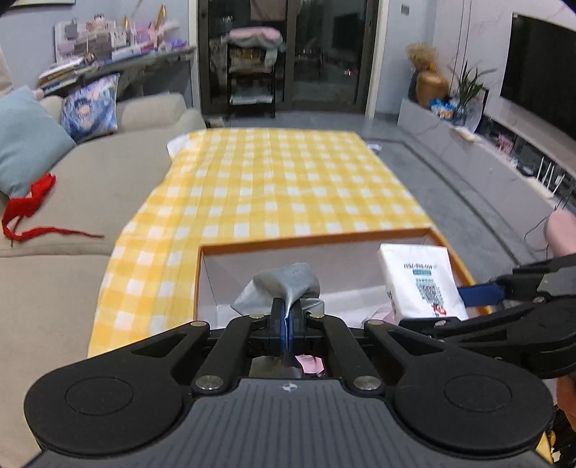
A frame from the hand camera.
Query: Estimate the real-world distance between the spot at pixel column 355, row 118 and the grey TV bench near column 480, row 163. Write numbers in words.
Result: One thousand three hundred thirteen millimetres.
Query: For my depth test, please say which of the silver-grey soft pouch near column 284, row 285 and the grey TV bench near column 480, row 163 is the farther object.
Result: The grey TV bench.
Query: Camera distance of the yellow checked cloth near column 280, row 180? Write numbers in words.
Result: Five hundred ninety-three millimetres.
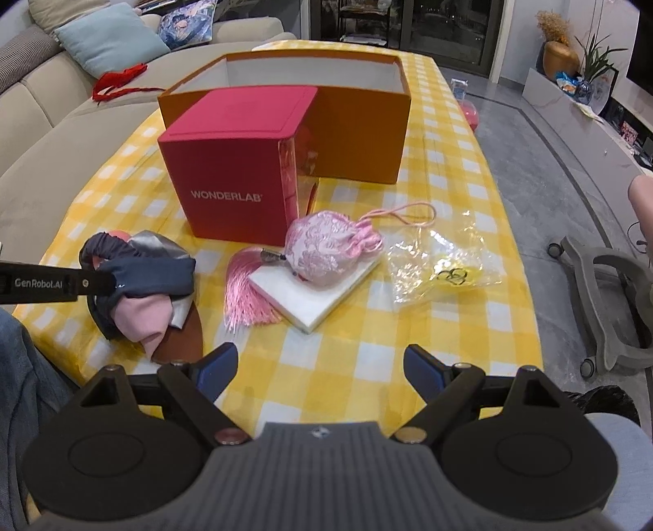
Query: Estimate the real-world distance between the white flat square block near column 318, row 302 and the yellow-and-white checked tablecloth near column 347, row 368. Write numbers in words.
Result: Fifty-three millimetres.
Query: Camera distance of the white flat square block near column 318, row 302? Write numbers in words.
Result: Two hundred thirty-one millimetres.
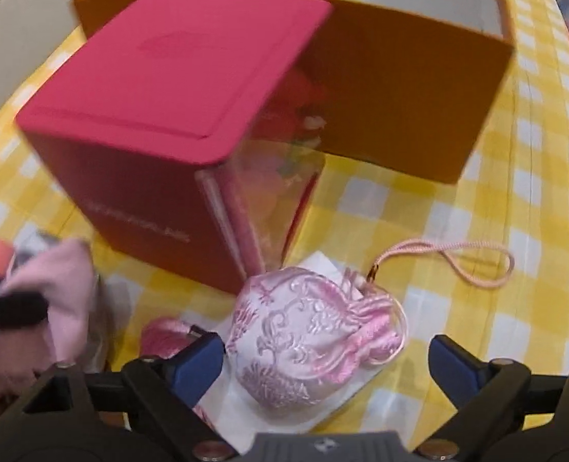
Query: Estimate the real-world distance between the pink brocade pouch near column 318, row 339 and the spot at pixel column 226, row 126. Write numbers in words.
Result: Ninety-one millimetres.
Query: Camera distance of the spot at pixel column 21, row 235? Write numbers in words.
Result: Two hundred forty-eight millimetres.
